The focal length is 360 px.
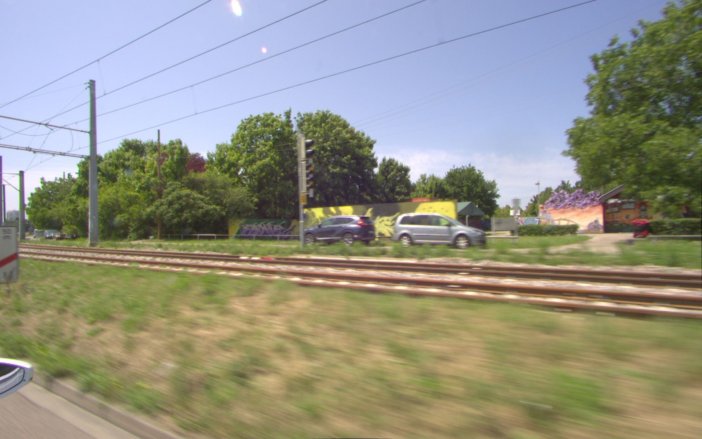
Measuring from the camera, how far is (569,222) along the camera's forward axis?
3960 centimetres

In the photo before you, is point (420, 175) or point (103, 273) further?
point (420, 175)

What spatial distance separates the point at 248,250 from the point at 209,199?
23.5 m

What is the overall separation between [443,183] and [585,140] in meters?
47.6

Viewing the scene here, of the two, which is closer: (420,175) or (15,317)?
(15,317)

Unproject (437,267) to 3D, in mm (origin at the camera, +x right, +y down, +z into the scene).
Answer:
(2378, 1096, 9863)

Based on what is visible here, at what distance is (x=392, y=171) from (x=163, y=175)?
2936 cm

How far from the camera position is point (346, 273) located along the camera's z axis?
8.52 m

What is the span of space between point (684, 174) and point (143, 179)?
40553mm

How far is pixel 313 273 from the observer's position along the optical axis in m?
8.13

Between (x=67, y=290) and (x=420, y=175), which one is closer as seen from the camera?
(x=67, y=290)

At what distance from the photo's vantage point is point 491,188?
2830 inches

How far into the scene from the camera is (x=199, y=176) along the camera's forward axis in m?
34.3

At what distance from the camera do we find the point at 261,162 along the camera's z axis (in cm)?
3687

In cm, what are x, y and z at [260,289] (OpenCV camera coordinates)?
(-122, 82, 483)

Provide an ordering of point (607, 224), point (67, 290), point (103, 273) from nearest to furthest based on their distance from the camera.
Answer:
point (67, 290)
point (103, 273)
point (607, 224)

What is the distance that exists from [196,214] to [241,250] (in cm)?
1906

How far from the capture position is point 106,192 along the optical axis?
1533 inches

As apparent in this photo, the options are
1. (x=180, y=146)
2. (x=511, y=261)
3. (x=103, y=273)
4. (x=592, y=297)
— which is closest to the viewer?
(x=592, y=297)

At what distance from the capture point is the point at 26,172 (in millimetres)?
38307

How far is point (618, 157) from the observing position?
19284mm

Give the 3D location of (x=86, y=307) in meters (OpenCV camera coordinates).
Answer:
(-3.66, 1.08, 4.96)

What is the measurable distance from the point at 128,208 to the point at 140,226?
7.11 ft
